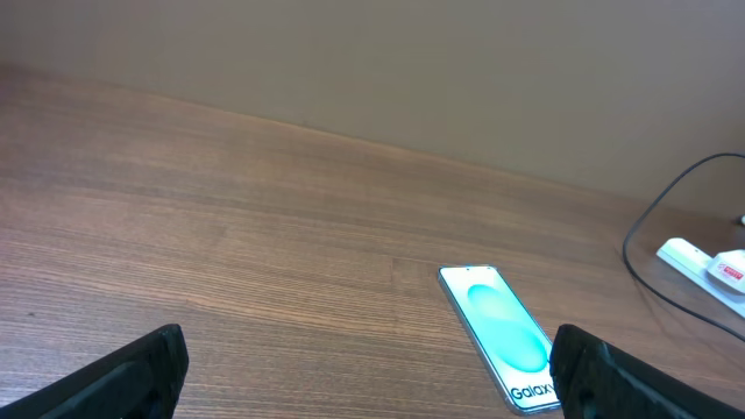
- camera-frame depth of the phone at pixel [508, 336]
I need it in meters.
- approx. 0.318 m
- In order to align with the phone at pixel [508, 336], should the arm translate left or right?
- right
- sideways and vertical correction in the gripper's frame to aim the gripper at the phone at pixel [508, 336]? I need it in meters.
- 0.115 m to the right; 0.163 m down
